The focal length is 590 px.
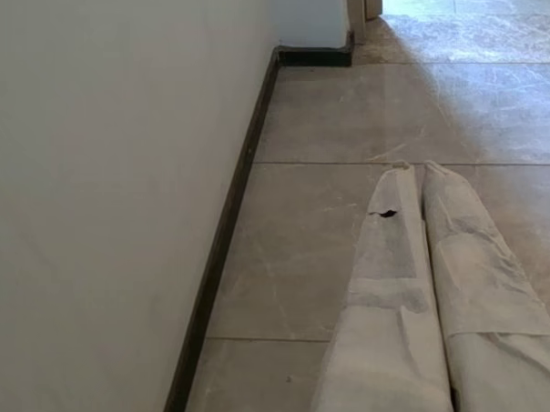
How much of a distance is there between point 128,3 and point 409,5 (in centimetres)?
111.2

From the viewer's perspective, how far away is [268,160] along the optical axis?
1.220 metres

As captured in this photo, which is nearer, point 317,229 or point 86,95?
point 86,95

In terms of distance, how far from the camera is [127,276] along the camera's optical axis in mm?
710

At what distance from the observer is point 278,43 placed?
4.716 ft

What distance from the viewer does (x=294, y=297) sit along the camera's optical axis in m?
0.962

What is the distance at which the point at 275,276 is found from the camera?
1003 mm

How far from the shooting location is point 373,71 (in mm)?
1403

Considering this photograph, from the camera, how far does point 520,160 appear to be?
1113 millimetres

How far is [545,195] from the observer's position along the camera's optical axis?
1038mm

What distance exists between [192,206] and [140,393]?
282 mm

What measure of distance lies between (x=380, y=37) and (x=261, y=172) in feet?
1.857

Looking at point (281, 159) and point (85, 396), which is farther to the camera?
point (281, 159)

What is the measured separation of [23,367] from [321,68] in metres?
1.078

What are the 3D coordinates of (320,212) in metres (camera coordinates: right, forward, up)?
(0.085, 1.094, -0.012)

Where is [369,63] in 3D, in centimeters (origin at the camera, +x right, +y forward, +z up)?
(23.1, 143.3, 34.6)

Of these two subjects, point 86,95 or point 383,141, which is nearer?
point 86,95
